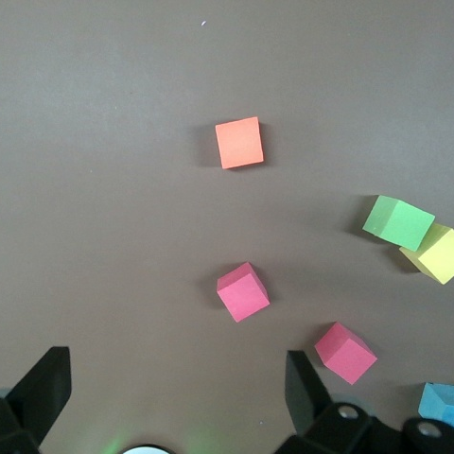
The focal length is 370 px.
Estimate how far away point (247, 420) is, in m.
0.677
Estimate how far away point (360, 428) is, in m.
0.098
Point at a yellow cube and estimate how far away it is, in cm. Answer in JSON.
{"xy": [443, 254], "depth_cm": 53.2}
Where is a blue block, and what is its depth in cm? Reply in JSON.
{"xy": [447, 404], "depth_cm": 58.8}
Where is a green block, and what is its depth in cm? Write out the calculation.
Location: (394, 221)
Opposite edges: (390, 241), (407, 203)
Size in pixels = √((407 - 390)² + (241 - 203)²) = 42 px
Real size ≈ 5.9 cm
Depth = focal length · real size / size in pixels = 370 · 5.9 / 42 = 52.0 cm
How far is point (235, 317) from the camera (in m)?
0.571
